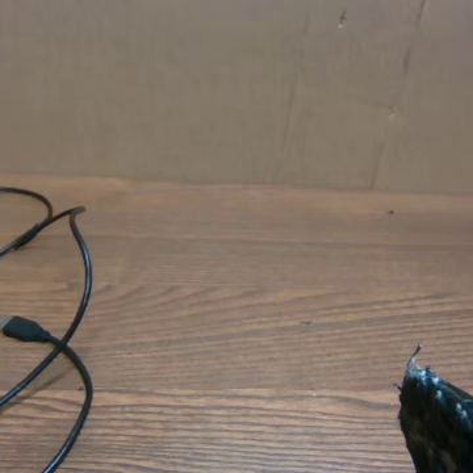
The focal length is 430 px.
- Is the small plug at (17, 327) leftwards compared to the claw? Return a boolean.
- true
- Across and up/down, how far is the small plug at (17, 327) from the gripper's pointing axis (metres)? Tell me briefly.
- You'd move 0.143 m left and 0.137 m down.
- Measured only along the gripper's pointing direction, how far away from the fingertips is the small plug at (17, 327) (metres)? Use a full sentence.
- Measured along the approach axis, the fingertips are short of the small plug at (17, 327) by 0.196 m.
